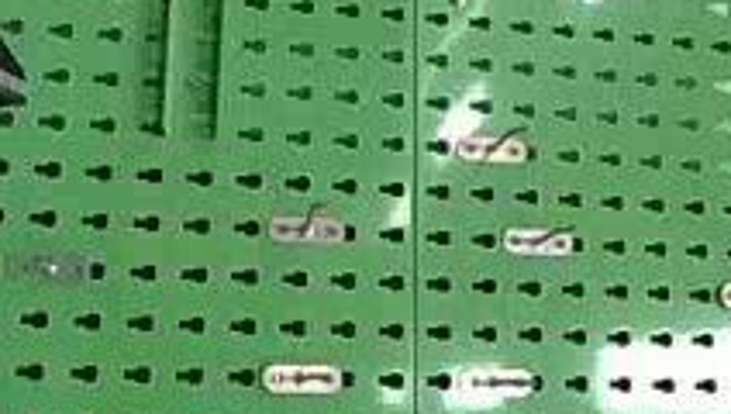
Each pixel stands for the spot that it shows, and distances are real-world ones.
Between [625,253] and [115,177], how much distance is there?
1.974 ft

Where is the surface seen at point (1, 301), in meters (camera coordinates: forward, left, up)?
(0.766, 0.385, -0.100)

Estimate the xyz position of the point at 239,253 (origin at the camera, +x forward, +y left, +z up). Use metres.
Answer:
(0.822, 0.140, -0.053)

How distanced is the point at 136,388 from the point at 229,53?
0.39m

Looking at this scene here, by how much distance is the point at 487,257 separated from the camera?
87.1 cm

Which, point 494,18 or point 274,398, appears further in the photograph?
point 494,18

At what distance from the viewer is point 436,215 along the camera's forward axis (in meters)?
0.87

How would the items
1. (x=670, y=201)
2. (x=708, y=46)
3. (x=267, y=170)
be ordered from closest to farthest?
1. (x=267, y=170)
2. (x=670, y=201)
3. (x=708, y=46)

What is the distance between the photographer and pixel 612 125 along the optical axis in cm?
94.3

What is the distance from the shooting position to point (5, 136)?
0.81 meters

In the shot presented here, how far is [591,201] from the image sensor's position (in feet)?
2.99

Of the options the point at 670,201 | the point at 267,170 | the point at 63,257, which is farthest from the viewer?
the point at 670,201

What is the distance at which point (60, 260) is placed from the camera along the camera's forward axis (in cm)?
78.5

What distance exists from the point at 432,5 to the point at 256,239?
14.44 inches

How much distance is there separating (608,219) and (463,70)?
0.25 meters

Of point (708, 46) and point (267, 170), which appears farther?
point (708, 46)

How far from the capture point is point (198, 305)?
0.80 metres

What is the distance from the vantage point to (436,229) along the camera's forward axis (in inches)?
34.20

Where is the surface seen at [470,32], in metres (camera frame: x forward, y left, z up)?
(0.941, -0.128, 0.212)

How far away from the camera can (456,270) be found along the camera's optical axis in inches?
33.87

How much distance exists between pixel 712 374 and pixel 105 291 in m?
0.71

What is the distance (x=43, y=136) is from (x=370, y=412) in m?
0.47

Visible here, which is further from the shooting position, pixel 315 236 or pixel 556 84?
pixel 556 84
